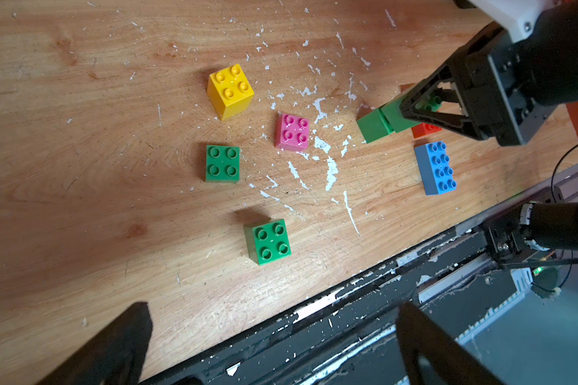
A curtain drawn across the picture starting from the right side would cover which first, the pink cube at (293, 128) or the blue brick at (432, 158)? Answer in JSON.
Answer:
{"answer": "the blue brick"}
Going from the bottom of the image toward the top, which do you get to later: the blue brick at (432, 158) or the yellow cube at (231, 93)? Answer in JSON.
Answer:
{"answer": "the yellow cube"}
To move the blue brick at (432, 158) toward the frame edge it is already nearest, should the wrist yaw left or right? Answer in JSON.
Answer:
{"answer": "left"}
